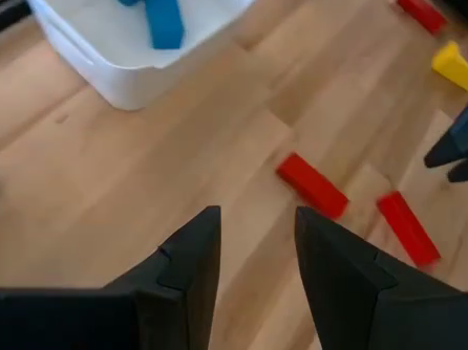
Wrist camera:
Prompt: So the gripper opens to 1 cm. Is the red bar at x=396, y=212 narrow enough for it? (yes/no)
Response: No

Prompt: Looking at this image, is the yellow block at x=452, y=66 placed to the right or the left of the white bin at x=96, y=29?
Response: right

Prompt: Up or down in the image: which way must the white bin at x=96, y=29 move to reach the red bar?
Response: down

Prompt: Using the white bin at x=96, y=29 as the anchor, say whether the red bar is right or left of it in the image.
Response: right

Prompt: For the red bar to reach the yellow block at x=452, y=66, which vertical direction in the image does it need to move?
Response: up

